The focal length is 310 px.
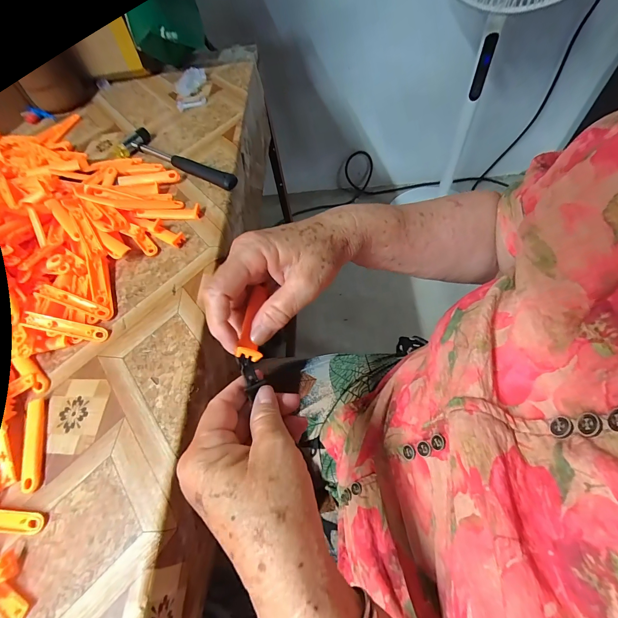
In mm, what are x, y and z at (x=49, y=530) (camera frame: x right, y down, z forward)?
(-194, 166, 235)

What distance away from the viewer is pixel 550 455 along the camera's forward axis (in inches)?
6.42

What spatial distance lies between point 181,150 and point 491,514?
0.55 metres

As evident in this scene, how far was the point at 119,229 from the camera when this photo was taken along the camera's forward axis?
0.37 meters

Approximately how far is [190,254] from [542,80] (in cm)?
127.4

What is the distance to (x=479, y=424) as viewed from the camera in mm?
173

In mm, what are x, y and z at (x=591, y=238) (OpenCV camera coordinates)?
(162, -40, 179)

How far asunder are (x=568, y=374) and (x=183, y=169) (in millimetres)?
481

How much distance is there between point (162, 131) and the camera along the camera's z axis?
0.52m

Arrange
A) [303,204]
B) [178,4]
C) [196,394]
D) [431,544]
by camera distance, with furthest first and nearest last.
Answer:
[303,204] > [178,4] > [196,394] > [431,544]

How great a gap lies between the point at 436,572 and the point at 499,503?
93 mm

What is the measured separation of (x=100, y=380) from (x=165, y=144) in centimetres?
39.1

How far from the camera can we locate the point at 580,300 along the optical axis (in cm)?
18.3

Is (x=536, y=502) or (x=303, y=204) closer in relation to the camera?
(x=536, y=502)

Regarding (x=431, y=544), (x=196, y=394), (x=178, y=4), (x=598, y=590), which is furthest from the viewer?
(x=178, y=4)

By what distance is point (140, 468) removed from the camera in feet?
0.81

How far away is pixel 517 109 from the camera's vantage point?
3.549ft

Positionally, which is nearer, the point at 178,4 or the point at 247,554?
the point at 247,554

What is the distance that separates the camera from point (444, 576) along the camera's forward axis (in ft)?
0.62

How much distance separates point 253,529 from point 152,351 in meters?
0.20

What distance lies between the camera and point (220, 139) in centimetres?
48.7

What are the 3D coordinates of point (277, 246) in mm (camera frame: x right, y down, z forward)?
(-22, -44, 219)

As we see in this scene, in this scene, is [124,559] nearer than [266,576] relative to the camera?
No
